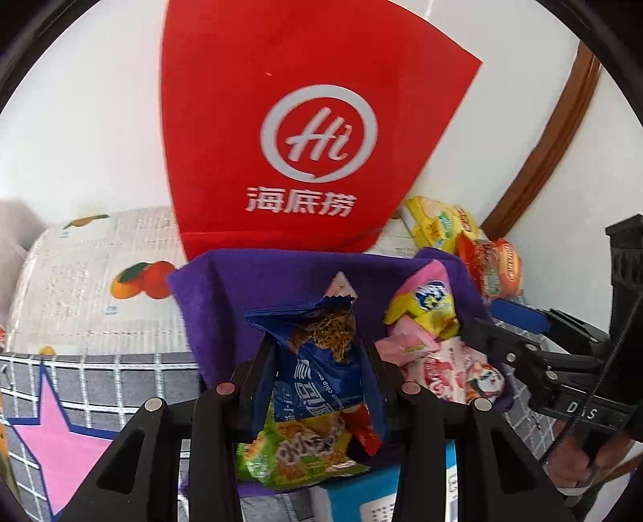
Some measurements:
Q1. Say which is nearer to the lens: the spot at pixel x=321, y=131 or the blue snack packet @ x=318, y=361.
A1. blue snack packet @ x=318, y=361

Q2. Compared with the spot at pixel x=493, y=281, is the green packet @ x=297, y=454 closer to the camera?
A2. yes

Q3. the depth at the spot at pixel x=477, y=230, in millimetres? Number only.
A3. 390

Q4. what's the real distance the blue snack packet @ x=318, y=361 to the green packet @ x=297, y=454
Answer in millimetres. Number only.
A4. 66

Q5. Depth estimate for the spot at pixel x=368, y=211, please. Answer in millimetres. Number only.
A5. 236

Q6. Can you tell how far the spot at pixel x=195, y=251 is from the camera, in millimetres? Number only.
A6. 224

